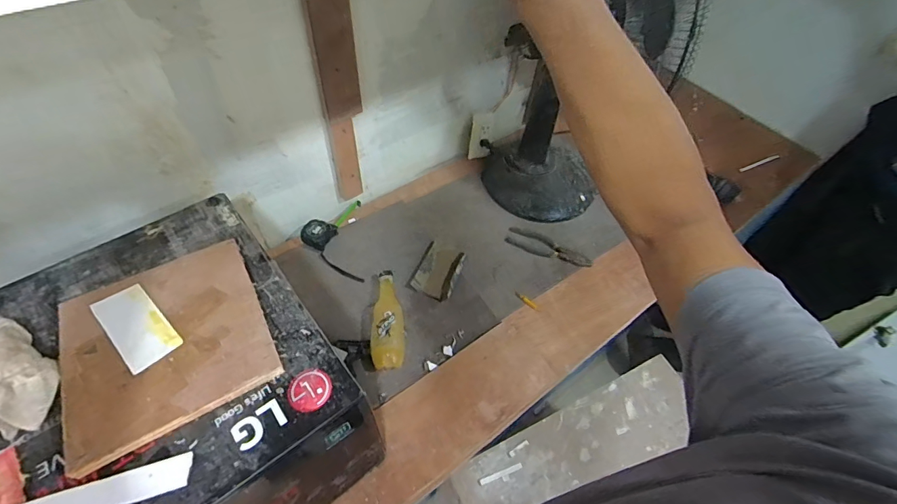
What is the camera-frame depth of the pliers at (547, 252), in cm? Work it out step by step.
Edge pixels: (508, 229), (592, 265)
Actual span across the view: about 21.8 cm
Span in the image = sqrt((592 - 508)^2 + (265 - 229)^2) = 91 px
Focal length: about 420 px
Depth = focal length * actual span / span in the image = 420 * 21.8 / 91 = 100.6 cm
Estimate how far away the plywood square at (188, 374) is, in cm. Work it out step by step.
Edge pixels: (60, 402), (267, 323)
Actual span across the view: about 25.9 cm
Span in the image = sqrt((267 - 60)^2 + (402 - 323)^2) = 222 px
Depth = focal length * actual span / span in the image = 420 * 25.9 / 222 = 49.0 cm
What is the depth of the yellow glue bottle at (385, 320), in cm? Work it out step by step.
Edge pixels: (388, 270), (387, 370)
Actual span across the view: about 20.2 cm
Span in the image = sqrt((388 - 387)^2 + (370 - 270)^2) = 100 px
Depth = focal length * actual span / span in the image = 420 * 20.2 / 100 = 84.8 cm
